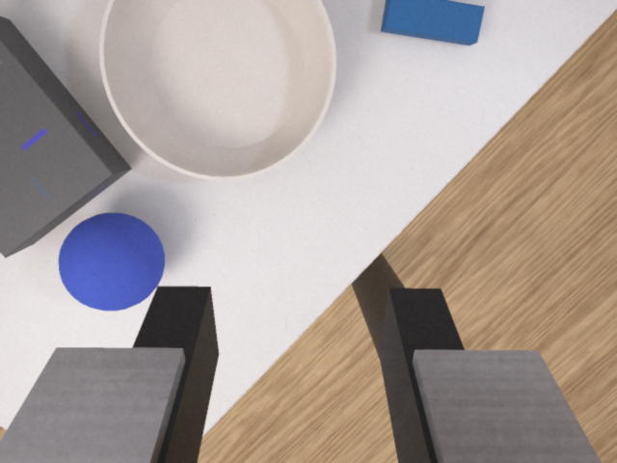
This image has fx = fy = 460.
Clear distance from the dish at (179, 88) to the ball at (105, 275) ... 4.4cm
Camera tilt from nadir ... 14 degrees
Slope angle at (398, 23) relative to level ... 2 degrees
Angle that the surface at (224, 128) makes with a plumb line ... 90 degrees
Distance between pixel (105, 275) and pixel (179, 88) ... 13.2cm
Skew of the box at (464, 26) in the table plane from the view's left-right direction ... 8 degrees
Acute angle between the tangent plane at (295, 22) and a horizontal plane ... 44 degrees
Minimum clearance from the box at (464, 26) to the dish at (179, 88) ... 4.0cm
